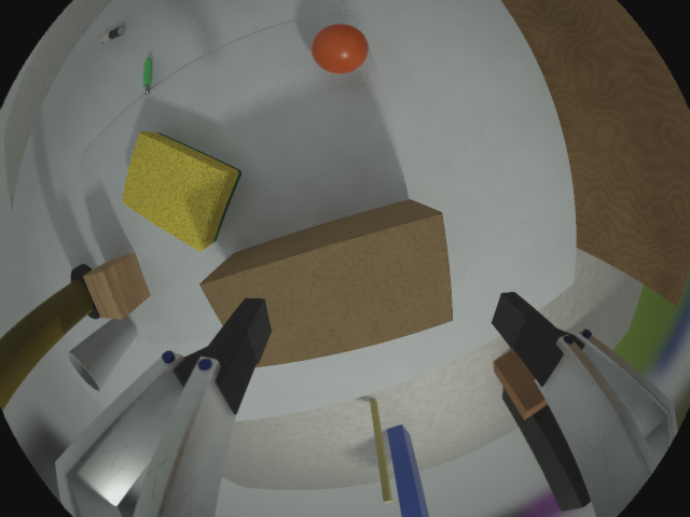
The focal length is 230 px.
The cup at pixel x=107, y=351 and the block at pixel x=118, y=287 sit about 4.2 inches from each other.
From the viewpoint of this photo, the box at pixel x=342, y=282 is 5.6 inches away.
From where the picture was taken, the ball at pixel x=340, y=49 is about 4.4 inches away.
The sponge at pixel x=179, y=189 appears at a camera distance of 5.9 inches.
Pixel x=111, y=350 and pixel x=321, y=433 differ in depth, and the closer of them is pixel x=111, y=350.
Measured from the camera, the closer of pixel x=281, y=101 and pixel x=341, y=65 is pixel x=341, y=65.
